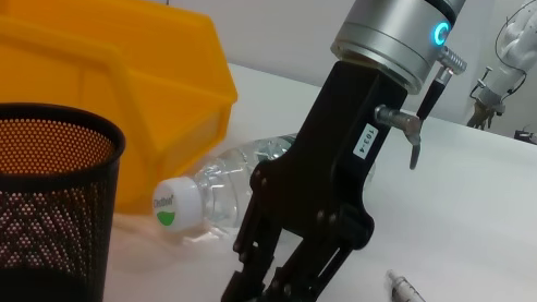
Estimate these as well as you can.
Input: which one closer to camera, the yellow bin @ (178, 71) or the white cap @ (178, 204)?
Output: the white cap
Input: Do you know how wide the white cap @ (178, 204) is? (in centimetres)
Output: The white cap @ (178, 204): about 3.3 cm.
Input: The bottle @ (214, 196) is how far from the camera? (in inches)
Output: Estimated at 16.8 in.
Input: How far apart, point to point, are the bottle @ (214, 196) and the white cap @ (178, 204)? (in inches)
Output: It's about 1.0 in.
